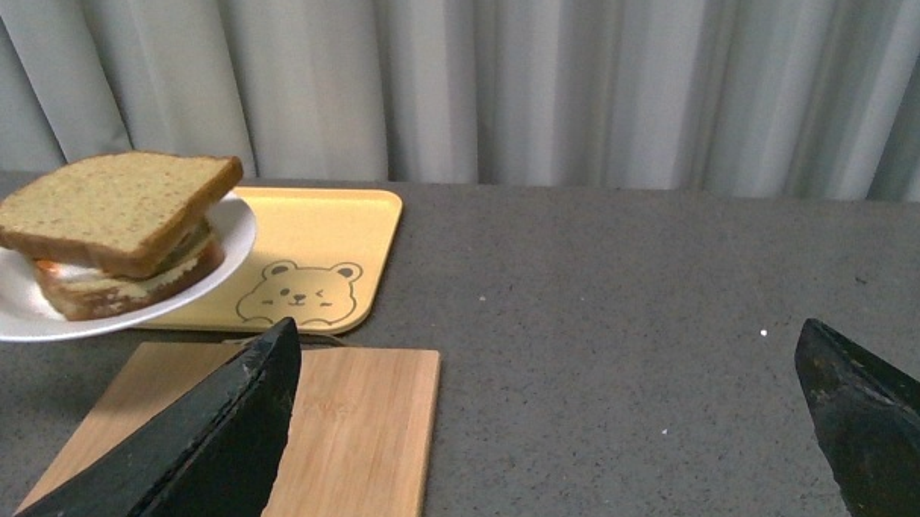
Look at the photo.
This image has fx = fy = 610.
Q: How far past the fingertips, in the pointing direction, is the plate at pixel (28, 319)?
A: The plate at pixel (28, 319) is 21.7 cm ahead.
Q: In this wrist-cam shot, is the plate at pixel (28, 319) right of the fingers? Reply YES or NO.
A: NO
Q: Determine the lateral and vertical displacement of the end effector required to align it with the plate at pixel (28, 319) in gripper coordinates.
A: The gripper should go 30.3 cm left and 19.0 cm down.
